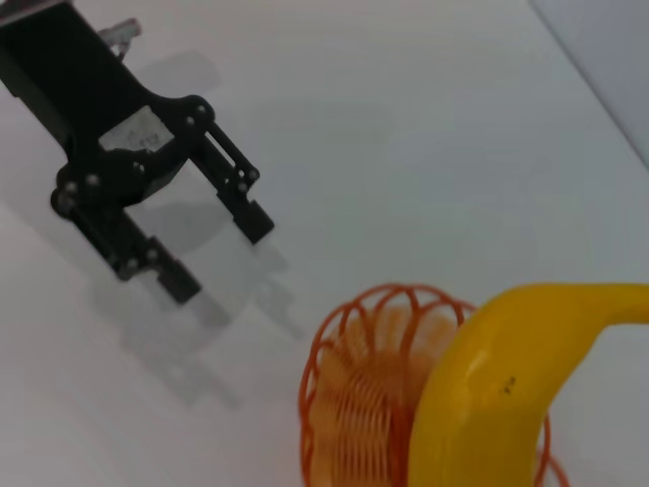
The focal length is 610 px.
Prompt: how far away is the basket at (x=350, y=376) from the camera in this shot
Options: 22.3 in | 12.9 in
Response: 12.9 in

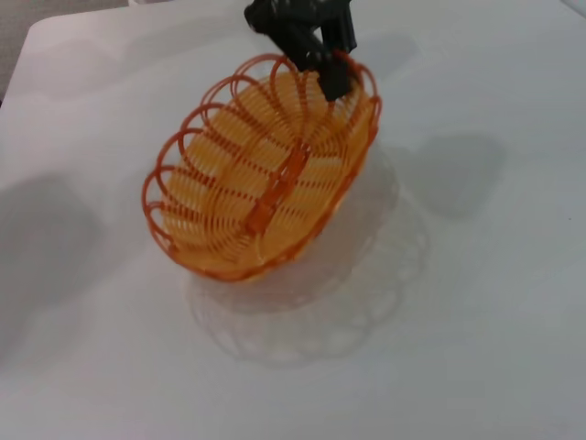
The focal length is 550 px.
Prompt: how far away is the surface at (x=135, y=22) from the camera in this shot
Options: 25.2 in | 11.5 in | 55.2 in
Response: 25.2 in

